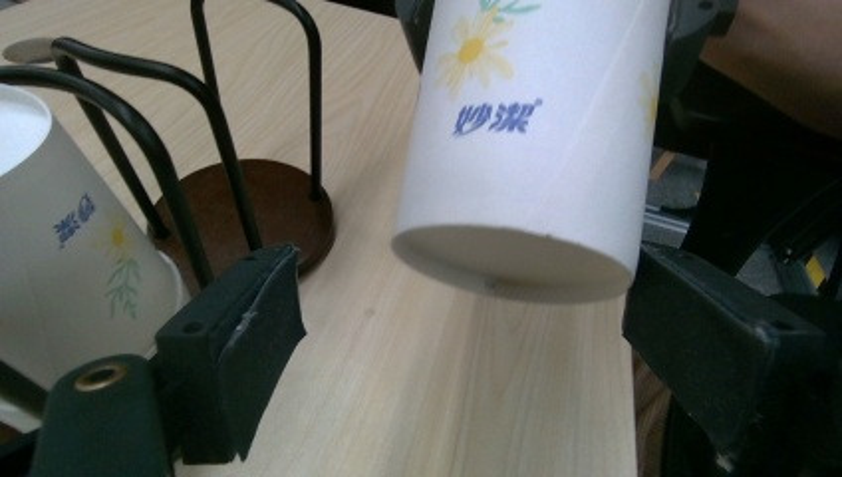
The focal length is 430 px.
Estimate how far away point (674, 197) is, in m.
1.44
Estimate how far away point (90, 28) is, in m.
0.41
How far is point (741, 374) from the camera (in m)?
0.06
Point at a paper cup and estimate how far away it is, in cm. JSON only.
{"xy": [525, 197], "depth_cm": 8.0}
